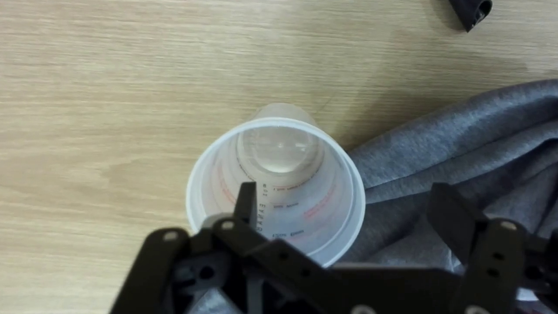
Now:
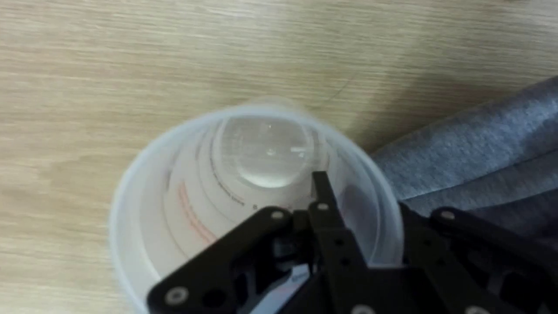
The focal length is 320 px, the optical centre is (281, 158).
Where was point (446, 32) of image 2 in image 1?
[401, 60]
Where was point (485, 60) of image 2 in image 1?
[433, 79]
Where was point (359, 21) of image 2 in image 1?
[335, 54]
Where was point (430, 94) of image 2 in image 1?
[393, 106]
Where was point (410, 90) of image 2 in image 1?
[377, 103]
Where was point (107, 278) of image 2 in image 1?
hidden
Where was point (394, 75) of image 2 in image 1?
[364, 93]
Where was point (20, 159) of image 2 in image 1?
[87, 163]
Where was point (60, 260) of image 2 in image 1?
[116, 238]
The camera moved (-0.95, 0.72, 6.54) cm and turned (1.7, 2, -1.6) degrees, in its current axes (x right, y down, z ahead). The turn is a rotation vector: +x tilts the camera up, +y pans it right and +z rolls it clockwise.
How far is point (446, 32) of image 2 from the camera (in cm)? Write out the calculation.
Same point in image 1: (401, 60)
Lens distortion: small
With the camera's turn undone = (401, 60) rotated by (-1.7, -2, 1.6) degrees = (390, 75)
Shift in x = 390 - 446 = -56 px
Pixels from centre = 390 - 281 = 109 px
Depth = (focal length * move right - pixels from centre * move ahead) / shift = (320 * (-0.95) - 109 * 6.54) / (-56) = (-304 - 712.86) / (-56) = -1016.86 / (-56) = 18.2 cm
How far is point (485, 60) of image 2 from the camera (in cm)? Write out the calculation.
Same point in image 1: (433, 79)
Lens distortion: small
With the camera's turn undone = (433, 79) rotated by (-1.7, -2, 1.6) degrees = (421, 94)
Shift in x = 421 - 485 = -64 px
Pixels from centre = 421 - 281 = 140 px
Depth = (focal length * move right - pixels from centre * move ahead) / shift = (320 * (-0.95) - 140 * 6.54) / (-64) = (-304 - 915.6) / (-64) = -1219.6 / (-64) = 19.1 cm
